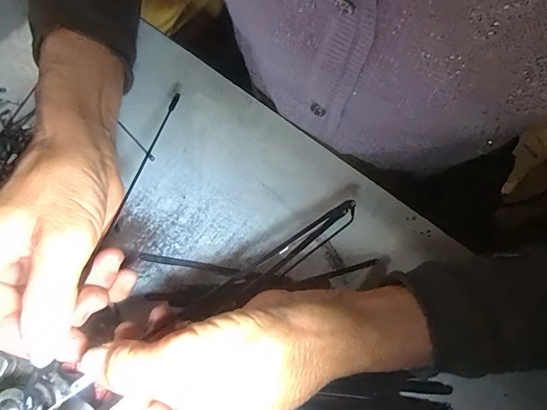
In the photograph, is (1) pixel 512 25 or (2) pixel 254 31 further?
(2) pixel 254 31

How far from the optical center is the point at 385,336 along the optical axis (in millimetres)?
171

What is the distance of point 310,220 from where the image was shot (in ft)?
0.921

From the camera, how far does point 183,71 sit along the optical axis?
1.068ft

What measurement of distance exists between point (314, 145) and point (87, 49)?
15.8 centimetres

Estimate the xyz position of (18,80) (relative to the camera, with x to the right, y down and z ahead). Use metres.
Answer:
(-0.203, -0.099, 0.329)

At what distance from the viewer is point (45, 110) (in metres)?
0.213

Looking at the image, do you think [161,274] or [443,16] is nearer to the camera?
[443,16]

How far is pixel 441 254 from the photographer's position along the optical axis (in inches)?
10.35

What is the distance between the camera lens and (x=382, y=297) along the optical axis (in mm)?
188

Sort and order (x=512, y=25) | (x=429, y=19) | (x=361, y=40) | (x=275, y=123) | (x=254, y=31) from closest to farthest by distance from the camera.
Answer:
(x=512, y=25)
(x=429, y=19)
(x=361, y=40)
(x=254, y=31)
(x=275, y=123)

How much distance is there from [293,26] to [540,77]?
4.76 inches

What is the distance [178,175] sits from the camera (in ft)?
0.969

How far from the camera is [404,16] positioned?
19.4 cm

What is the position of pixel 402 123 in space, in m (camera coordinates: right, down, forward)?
(0.076, -0.048, 0.241)

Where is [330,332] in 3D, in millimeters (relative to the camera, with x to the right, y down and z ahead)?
(23, 51, 164)

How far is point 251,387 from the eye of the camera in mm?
156

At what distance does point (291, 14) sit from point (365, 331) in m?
0.162

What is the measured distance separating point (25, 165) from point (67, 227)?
3.9 cm

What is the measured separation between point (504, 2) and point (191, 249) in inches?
8.47

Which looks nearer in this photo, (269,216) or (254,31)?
(254,31)

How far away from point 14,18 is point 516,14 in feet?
1.259

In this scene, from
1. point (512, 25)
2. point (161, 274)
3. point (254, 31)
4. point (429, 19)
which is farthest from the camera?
point (161, 274)
